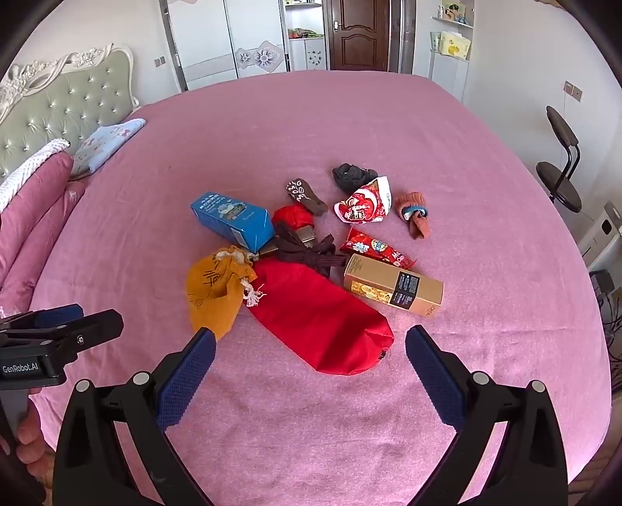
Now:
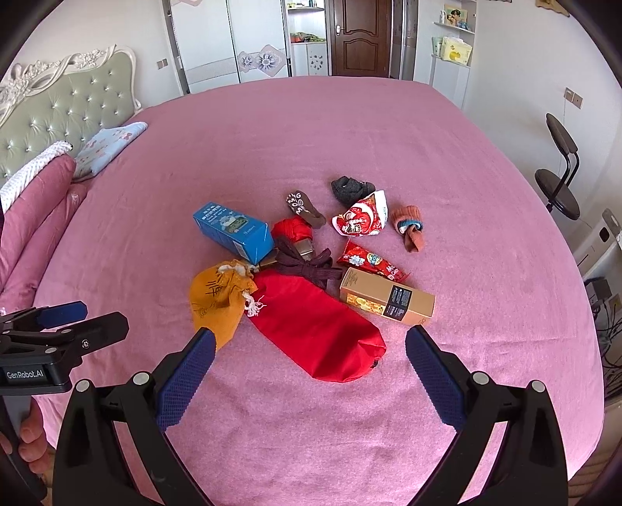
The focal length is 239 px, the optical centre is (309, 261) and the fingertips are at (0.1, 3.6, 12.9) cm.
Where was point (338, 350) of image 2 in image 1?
[343, 341]
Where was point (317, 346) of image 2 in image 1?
[320, 337]
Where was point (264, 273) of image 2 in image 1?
[263, 261]
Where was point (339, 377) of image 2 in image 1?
[344, 370]
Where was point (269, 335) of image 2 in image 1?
[269, 326]
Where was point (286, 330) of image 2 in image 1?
[288, 320]
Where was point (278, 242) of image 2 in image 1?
[278, 228]
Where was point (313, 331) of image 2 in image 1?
[316, 320]
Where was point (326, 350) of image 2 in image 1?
[330, 341]
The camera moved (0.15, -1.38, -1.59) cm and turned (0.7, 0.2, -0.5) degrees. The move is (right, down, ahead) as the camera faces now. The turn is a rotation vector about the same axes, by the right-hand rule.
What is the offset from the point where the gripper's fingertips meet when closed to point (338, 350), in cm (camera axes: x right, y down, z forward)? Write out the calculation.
In image 1: (343, 341)
Lens distortion: small
With the camera's turn undone = (343, 341) rotated by (-0.7, -0.2, 0.5) degrees = (342, 345)
Parallax in y = 345 − 350 = -5 px, too small to triangulate
Depth by eye ≈ 26.3 cm
Right of the camera ≈ 3.3 cm
Down from the camera ≈ 10.4 cm
Offset = (right, down, depth) − fingertips = (3.3, 10.4, 26.3) − (0.1, 3.6, 12.9) = (3.2, 6.8, 13.4) cm
Would closing now pinch that exact spot? no
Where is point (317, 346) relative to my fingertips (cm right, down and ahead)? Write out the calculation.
In image 1: (320, 337)
Lens distortion: small
With the camera's turn undone = (320, 337) rotated by (-0.7, -0.2, 0.5) degrees = (319, 340)
Parallax in y = 340 − 346 = -6 px, too small to triangulate
Depth by eye ≈ 27.9 cm
Right of the camera ≈ 0.9 cm
Down from the camera ≈ 10.3 cm
Offset = (right, down, depth) − fingertips = (0.9, 10.3, 27.9) − (0.1, 3.6, 12.9) = (0.8, 6.7, 15.0) cm
Would closing now pinch that exact spot? no
